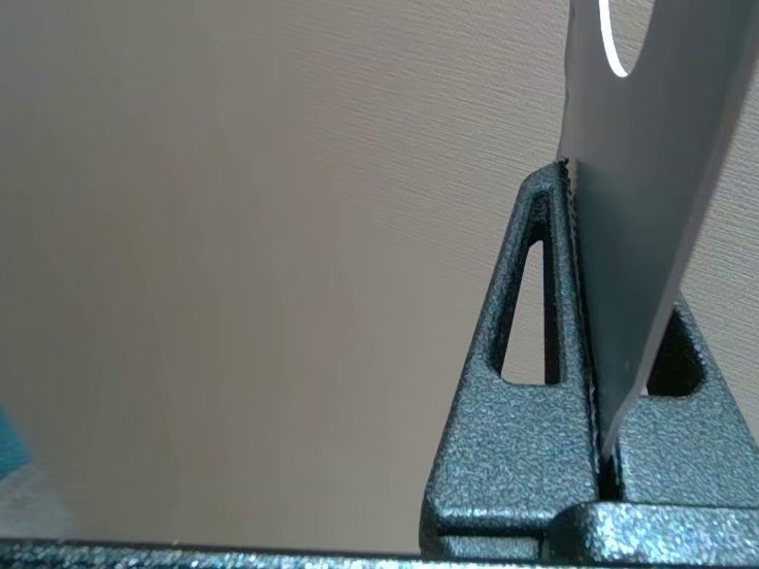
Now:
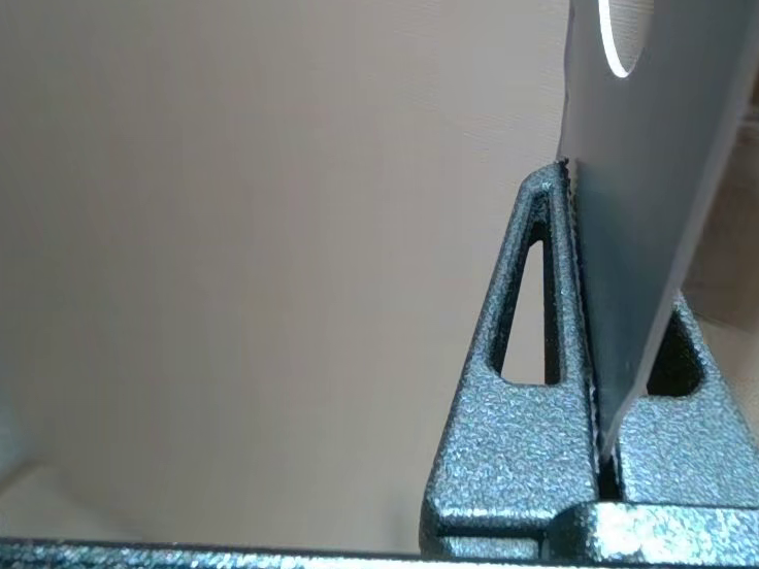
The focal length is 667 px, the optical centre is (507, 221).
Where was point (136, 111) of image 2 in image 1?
[191, 195]
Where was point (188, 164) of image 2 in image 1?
[256, 266]
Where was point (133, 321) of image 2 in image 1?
[185, 434]
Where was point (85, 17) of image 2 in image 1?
[126, 70]
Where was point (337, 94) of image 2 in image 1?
[488, 190]
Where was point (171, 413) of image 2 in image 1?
[228, 537]
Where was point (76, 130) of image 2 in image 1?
[118, 212]
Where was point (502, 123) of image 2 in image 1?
out of view
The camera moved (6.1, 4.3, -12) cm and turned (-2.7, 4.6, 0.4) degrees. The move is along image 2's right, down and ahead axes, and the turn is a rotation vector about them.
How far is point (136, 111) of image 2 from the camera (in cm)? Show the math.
In image 1: (191, 195)
Lens distortion: small
Corrected for the turn = (191, 195) rotated by (2.7, -4.6, -0.4) degrees = (121, 164)
Disparity in y = 164 - 111 = 53 px
Pixels from centre = 164 - 221 = -57 px
Depth = (focal length * move down - pixels from centre * move ahead) / disparity = (667 * 4.3 - (-57) * (-12)) / 53 = (2868.1 - 684) / 53 = 2184.1 / 53 = 41.2 cm
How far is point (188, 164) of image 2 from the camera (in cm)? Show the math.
In image 1: (256, 266)
Lens distortion: small
Corrected for the turn = (256, 266) rotated by (2.7, -4.6, -0.4) degrees = (194, 237)
Disparity in y = 237 - 164 = 73 px
Pixels from centre = 237 - 221 = 16 px
Depth = (focal length * move down - pixels from centre * move ahead) / disparity = (667 * 4.3 - 16 * (-12)) / 73 = (2868.1 - (-192)) / 73 = 3060.1 / 73 = 41.9 cm
